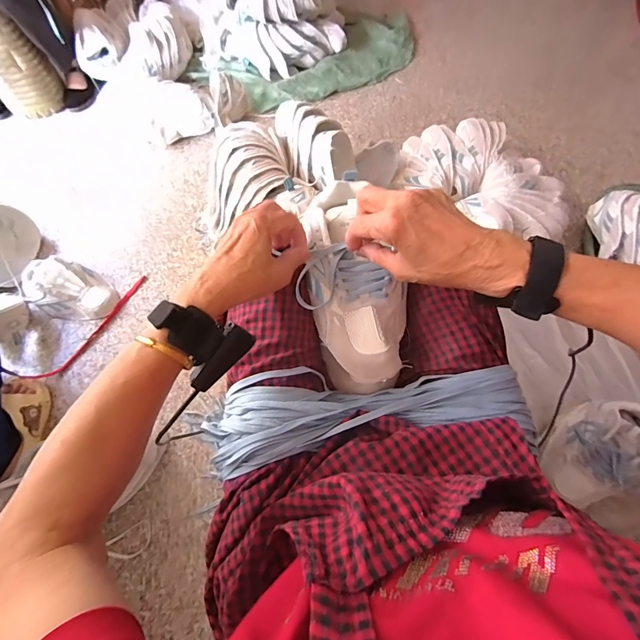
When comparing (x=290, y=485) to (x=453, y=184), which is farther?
(x=453, y=184)

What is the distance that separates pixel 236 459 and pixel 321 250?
246mm

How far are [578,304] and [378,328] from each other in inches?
7.00

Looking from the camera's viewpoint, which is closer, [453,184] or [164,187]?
[453,184]

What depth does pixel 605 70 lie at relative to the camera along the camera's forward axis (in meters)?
1.242

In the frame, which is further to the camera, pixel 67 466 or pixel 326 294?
pixel 326 294

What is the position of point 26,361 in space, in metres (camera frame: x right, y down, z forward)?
(-0.706, 0.099, 0.880)

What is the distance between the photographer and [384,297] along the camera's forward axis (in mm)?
405

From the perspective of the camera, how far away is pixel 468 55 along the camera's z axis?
1340 mm

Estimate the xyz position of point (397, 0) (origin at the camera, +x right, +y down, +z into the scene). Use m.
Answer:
(0.350, -1.444, 1.655)

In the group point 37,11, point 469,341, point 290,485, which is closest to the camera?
point 290,485

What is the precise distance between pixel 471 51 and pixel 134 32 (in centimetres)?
118.8

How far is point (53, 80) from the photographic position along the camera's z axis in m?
1.219

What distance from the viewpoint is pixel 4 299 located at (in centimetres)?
89.5

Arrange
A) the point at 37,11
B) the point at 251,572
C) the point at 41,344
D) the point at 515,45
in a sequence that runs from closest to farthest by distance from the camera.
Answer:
1. the point at 251,572
2. the point at 41,344
3. the point at 37,11
4. the point at 515,45

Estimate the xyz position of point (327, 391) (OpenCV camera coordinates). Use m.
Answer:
(0.008, 0.083, 0.430)

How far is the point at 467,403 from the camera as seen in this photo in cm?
39.7

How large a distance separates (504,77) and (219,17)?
1.012 m

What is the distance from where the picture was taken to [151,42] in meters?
1.202

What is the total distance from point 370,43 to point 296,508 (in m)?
1.622

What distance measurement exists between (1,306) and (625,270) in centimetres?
114.2

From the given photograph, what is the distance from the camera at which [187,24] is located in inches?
52.38

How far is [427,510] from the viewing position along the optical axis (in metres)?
0.260
